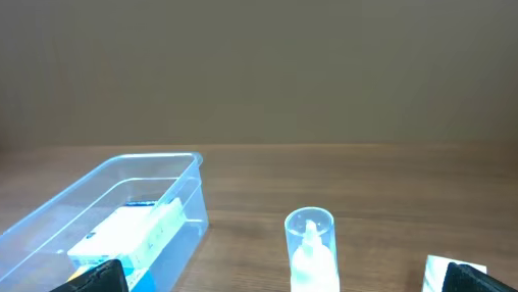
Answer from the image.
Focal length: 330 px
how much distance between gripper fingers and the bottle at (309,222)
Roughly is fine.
4 in, roughly.
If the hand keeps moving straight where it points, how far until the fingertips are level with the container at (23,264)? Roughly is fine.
Still 6 in.
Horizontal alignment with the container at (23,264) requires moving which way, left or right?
Left, that's it.
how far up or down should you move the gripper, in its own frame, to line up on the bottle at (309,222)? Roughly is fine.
It's 2 in down.
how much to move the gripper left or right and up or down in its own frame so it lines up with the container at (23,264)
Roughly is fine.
You'd move 10 in left and 6 in down.
